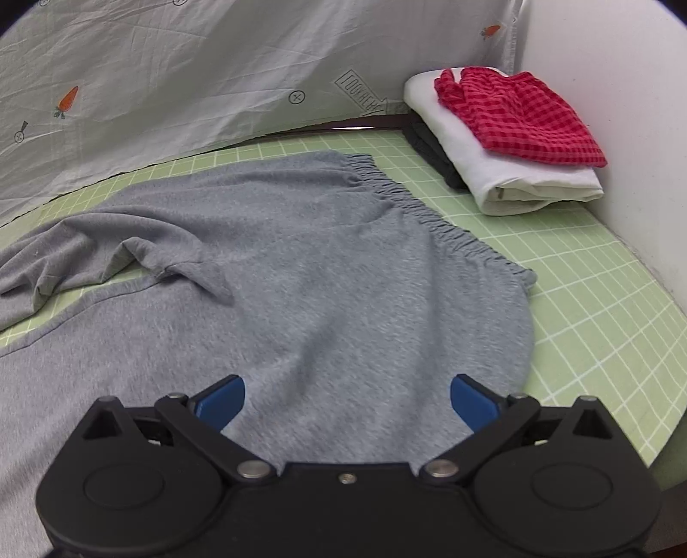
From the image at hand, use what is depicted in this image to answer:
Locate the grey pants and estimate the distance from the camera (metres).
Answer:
(301, 266), 0.274 metres

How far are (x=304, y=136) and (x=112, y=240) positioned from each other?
1.287ft

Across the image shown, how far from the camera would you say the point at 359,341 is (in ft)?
0.753

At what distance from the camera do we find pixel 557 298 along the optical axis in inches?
11.07

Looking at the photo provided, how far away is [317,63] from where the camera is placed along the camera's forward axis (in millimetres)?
423

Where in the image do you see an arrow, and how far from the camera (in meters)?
(362, 97), 0.503 meters

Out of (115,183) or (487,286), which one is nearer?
(487,286)

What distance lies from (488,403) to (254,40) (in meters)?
0.581

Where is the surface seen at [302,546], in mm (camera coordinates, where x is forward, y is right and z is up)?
(38, -7, -38)

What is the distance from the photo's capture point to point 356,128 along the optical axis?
0.578 meters

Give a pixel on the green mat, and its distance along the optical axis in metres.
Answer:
[579, 309], 0.274 metres

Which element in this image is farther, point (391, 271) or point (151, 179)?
point (151, 179)

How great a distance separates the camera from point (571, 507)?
0.038 meters

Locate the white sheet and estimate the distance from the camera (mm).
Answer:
(215, 86), 427 mm

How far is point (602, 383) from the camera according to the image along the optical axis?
21.3 centimetres

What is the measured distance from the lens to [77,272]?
0.853ft

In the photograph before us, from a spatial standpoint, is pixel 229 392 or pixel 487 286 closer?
pixel 229 392

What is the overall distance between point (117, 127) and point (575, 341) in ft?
2.422

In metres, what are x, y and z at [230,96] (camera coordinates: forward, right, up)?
(0.445, -0.207, 0.348)

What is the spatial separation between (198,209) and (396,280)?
237 millimetres

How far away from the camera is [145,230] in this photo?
10.80 inches
